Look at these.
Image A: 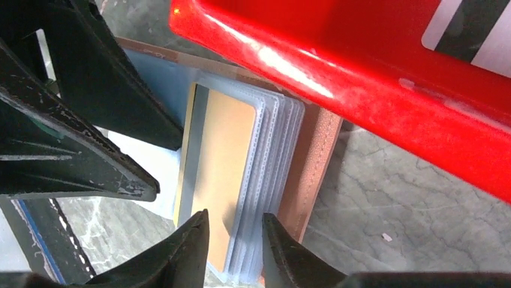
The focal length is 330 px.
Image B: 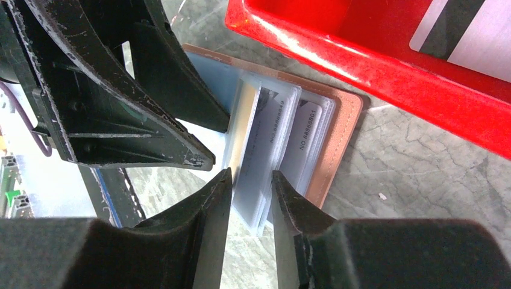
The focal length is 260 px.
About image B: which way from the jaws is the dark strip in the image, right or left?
right

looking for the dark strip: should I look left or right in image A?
right

